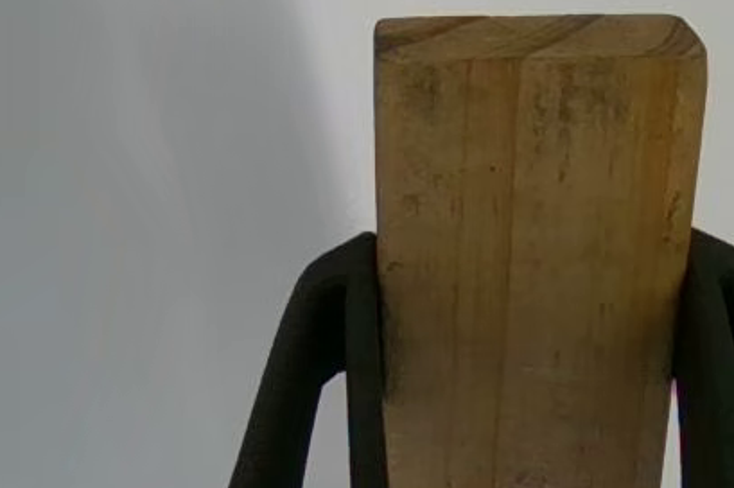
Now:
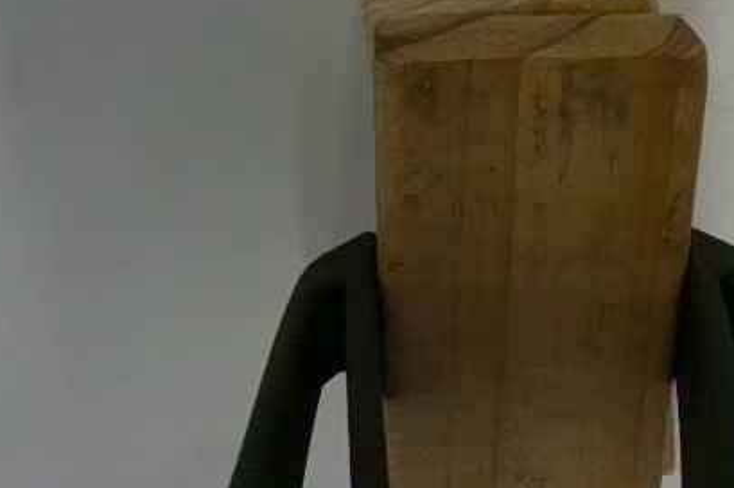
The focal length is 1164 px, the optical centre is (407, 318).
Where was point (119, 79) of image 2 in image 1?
out of view
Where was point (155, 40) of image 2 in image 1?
out of view
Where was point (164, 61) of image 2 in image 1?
out of view
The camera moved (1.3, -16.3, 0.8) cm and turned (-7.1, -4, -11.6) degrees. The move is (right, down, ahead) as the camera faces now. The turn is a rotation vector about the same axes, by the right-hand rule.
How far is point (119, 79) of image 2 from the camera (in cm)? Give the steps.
Match in image 1: out of view, so can't triangulate
Depth by eye: about 13.4 cm
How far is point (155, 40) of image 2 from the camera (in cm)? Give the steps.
Match in image 1: out of view, so can't triangulate
Depth by eye: about 13.2 cm
